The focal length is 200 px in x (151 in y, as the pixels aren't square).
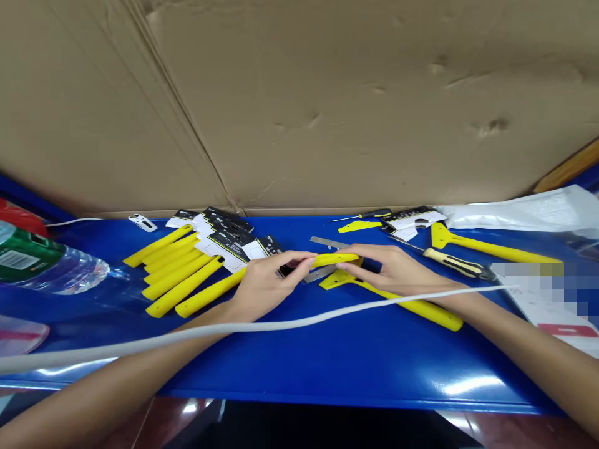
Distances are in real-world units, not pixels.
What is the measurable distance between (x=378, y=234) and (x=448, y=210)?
6.96 inches

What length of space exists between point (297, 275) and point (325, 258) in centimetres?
5.6

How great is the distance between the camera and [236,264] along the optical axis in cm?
36.1

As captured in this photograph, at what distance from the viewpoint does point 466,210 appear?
43.5 cm

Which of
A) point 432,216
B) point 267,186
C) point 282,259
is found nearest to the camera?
point 282,259

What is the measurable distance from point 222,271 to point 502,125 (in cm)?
53.2

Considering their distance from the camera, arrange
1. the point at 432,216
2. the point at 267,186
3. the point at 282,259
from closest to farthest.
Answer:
the point at 282,259, the point at 267,186, the point at 432,216

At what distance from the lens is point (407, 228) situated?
0.42m

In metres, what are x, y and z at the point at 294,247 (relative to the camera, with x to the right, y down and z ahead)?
(-0.011, 0.062, 0.406)

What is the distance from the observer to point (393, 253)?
271 millimetres

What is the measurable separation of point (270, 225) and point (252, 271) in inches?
8.62

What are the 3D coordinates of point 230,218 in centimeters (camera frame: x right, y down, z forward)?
(-16.3, -1.9, 45.7)

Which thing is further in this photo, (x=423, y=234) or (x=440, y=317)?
(x=423, y=234)

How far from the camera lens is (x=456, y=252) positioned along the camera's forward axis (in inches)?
14.85

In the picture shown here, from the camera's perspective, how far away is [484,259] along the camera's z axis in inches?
14.15

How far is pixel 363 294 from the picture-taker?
0.32 m

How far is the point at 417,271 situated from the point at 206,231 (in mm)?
370

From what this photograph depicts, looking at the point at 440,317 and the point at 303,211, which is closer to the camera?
the point at 440,317

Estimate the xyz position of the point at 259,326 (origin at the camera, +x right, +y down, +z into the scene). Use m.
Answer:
(-0.020, 0.068, 0.098)

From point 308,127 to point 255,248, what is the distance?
0.920ft

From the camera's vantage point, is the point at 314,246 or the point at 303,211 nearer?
the point at 314,246

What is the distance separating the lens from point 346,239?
0.42m

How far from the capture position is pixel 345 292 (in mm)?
327
